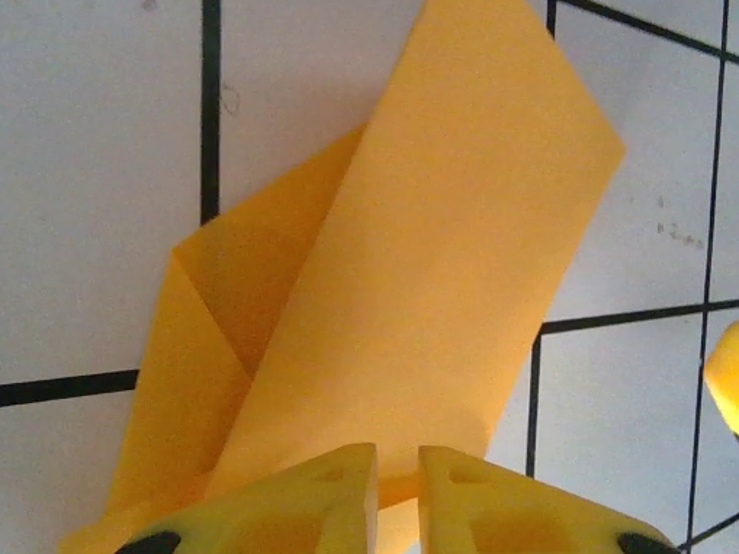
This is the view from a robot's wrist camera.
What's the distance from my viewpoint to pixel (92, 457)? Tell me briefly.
Close to 11.1 centimeters.
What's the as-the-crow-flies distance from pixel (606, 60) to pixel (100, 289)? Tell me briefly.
Best guess: 16.2 centimeters.
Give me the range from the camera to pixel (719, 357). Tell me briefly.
Depth: 12.6 centimeters.
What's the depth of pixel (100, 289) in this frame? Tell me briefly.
Somewhere near 10.9 centimeters.
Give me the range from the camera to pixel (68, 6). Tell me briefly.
Pixel (68, 6) sits about 10.1 centimeters away.
